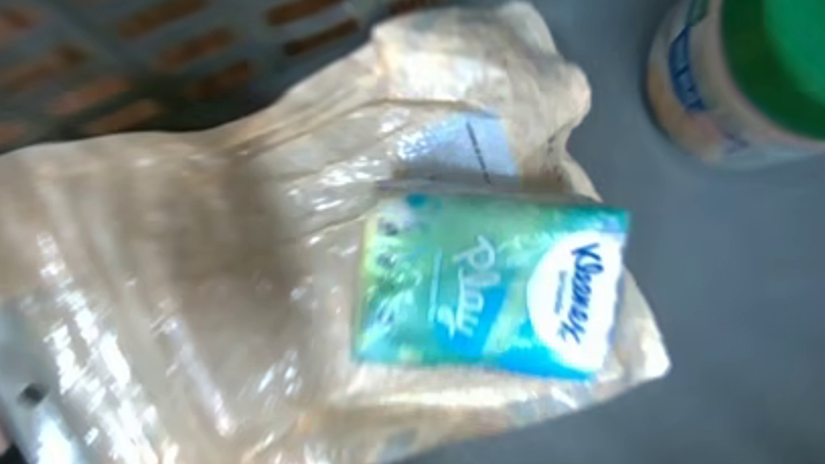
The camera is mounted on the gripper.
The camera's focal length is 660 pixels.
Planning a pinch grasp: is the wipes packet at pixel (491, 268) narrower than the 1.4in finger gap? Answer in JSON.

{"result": false}

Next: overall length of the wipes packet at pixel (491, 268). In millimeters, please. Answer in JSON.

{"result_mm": 73}

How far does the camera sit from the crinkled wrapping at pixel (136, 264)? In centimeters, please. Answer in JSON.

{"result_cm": 22.3}

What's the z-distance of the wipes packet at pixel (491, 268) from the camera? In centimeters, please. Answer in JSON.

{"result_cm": 18.5}

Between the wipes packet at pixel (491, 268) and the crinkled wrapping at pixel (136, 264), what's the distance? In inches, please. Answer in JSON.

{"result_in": 4.7}

